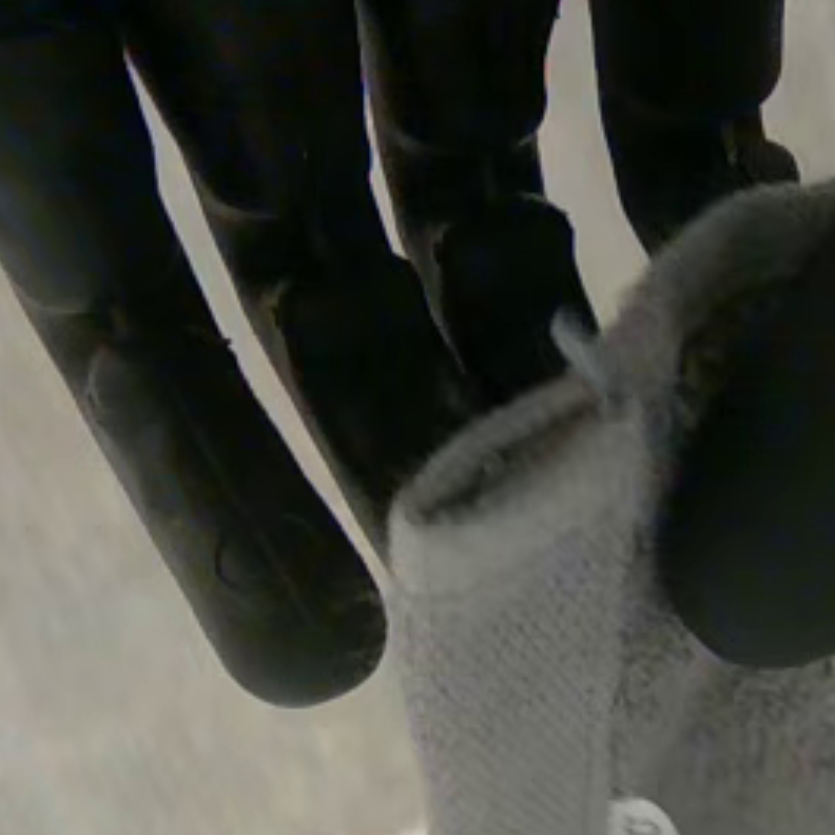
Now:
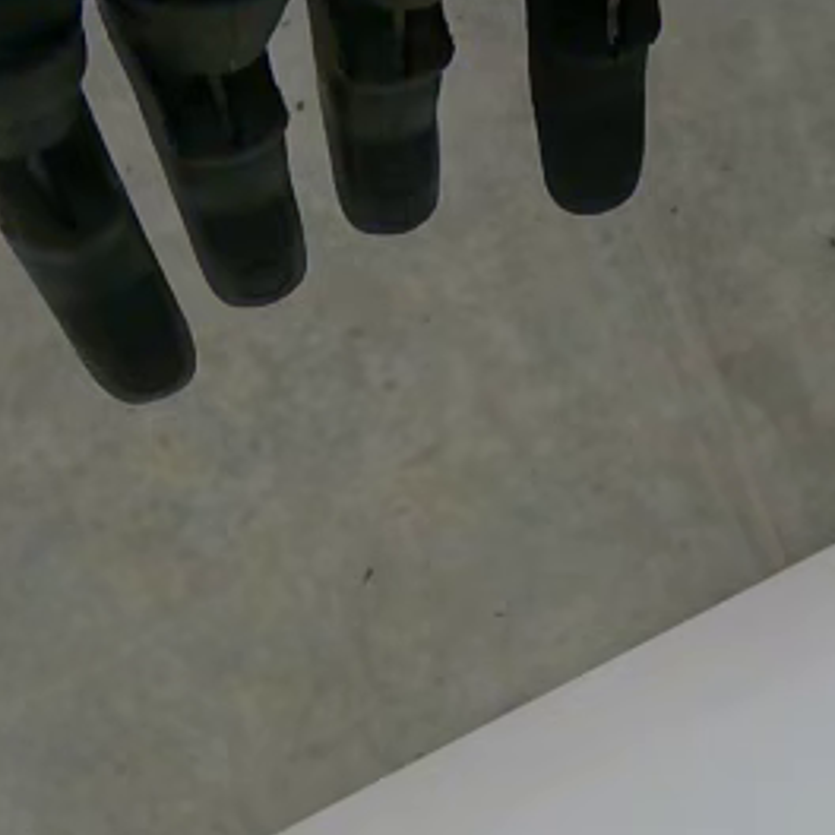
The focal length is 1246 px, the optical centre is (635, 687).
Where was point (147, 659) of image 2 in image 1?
[226, 693]
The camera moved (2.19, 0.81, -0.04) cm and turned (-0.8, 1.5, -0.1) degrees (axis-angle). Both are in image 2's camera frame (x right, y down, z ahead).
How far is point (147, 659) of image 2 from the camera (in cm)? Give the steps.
Same point in image 1: (226, 693)
Lens distortion: small
Without the rotation = (226, 693) rotated by (0.8, -1.5, 0.1) degrees = (190, 675)
Shift in x = 190 - 147 = 43 px
Pixels from centre = 190 - 635 = -445 px
Depth = (focal length * move right - pixels from centre * move ahead) / shift = (1246 * 2.19 - (-445) * (-0.04)) / 43 = (2728.74 - 17.8) / 43 = 2710.94 / 43 = 63.0 cm
